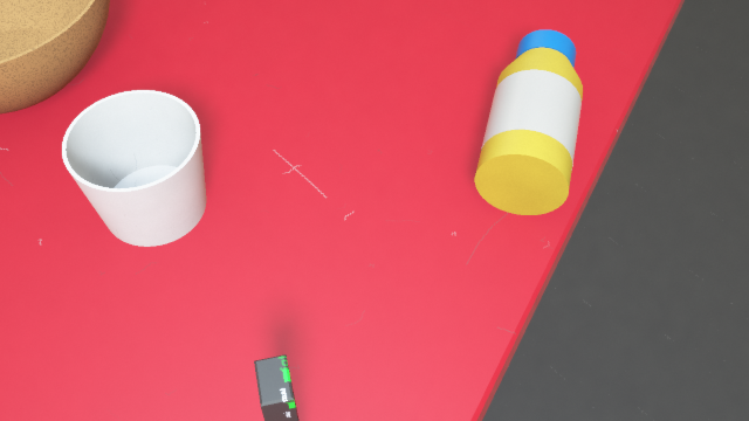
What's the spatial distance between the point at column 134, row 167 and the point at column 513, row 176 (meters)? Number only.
0.182
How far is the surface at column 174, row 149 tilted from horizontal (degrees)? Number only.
84
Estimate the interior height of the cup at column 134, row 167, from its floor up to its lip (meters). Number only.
0.045
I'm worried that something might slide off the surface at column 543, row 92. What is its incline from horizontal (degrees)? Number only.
4
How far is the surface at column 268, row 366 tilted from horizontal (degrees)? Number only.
1
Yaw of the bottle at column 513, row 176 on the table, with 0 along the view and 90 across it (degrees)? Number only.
15
